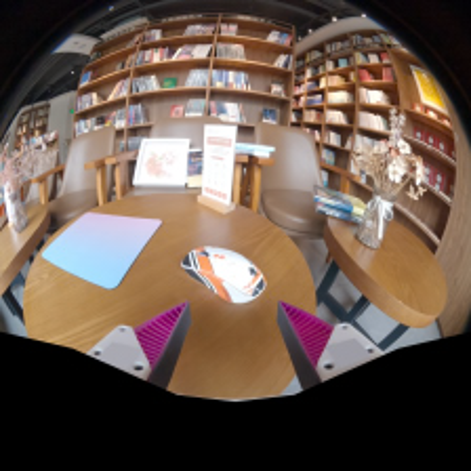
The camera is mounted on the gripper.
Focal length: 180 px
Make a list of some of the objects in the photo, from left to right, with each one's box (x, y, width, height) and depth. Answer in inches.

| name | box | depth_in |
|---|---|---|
| blue pink mouse pad | [42, 212, 120, 78] | 10.9 |
| brown leather chair | [105, 116, 124, 84] | 36.0 |
| white framed picture | [132, 139, 57, 48] | 34.8 |
| book | [170, 105, 15, 13] | 63.2 |
| book | [187, 149, 17, 38] | 35.5 |
| white sign stand | [198, 124, 40, 90] | 15.5 |
| brown leather chair | [254, 122, 72, 118] | 41.6 |
| book | [263, 107, 15, 17] | 65.1 |
| book | [313, 185, 53, 32] | 20.1 |
| book | [315, 202, 47, 21] | 20.1 |
| glass vase | [355, 187, 42, 61] | 13.2 |

